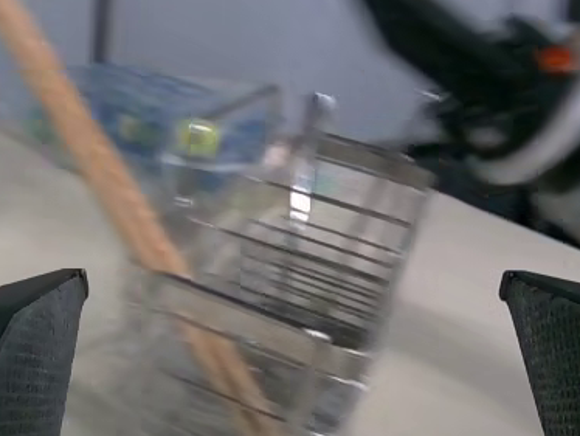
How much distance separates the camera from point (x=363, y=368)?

approximately 0.170 m

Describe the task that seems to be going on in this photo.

A long wooden stick or utensil seems to be being put into or taken out of a metal wire holder.

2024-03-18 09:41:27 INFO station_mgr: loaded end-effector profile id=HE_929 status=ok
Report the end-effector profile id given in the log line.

The end-effector profile id is HE_929.

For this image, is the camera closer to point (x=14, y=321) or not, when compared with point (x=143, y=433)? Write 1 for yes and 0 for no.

1

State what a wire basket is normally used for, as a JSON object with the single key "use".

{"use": "holding or storing items"}

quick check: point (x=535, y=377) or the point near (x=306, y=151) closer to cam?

point (x=535, y=377)

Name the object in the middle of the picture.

It is a metal wire basket or rack.

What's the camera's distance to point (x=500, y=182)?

approximately 0.285 m

